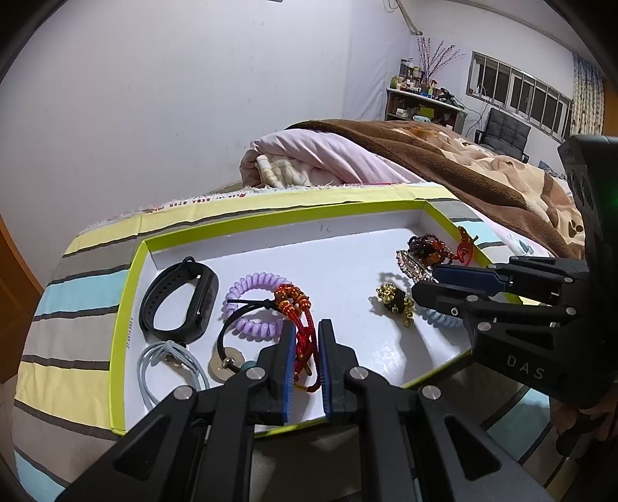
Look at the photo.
### Estimate, in the real 3D scene, the distance from the spot at pixel [269, 142] to the spot at pixel [193, 176].
Straight-line distance, the spot at pixel [269, 142] to the spot at pixel [193, 176]: 71.3 centimeters.

### For this image, determine the depth of the spot at pixel [193, 176].
The scene depth at the spot at pixel [193, 176] is 103.1 centimeters.

### Are the camera and the spot at pixel [269, 142] separated by more than 66 centimeters? (yes/no)
No

### Give the depth of the spot at pixel [412, 313] relative to the camera.
The distance between the camera and the spot at pixel [412, 313] comes out to 15.3 centimeters.

### Camera distance of the spot at pixel [389, 74]?
The camera sees the spot at pixel [389, 74] at a depth of 157.1 centimeters.

### Which one is farther, camera-wise: the spot at pixel [420, 302] or the spot at pixel [379, 246]?
From the camera's viewpoint, the farther of the spot at pixel [420, 302] and the spot at pixel [379, 246] is the spot at pixel [379, 246].

### The spot at pixel [412, 313] and the spot at pixel [420, 302]: distance?
The distance from the spot at pixel [412, 313] to the spot at pixel [420, 302] is 1.1 centimeters.

